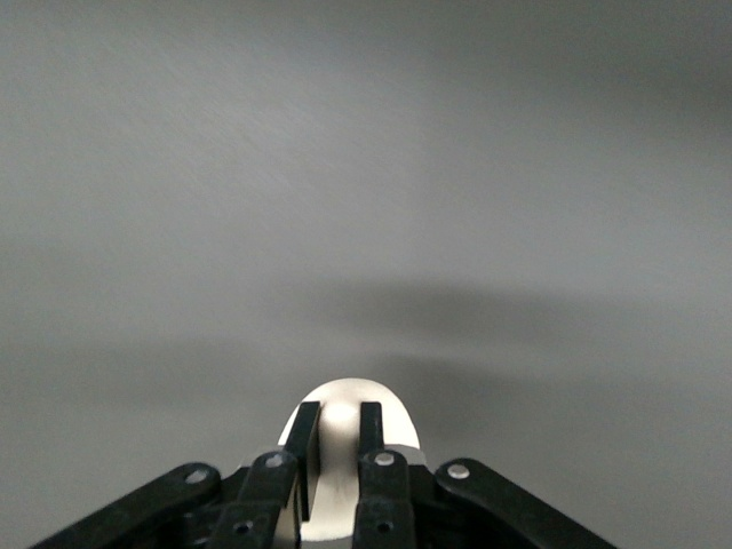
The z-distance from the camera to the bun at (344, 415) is 16cm.
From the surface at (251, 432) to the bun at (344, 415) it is 18cm.
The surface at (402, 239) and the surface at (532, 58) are 14cm apart.
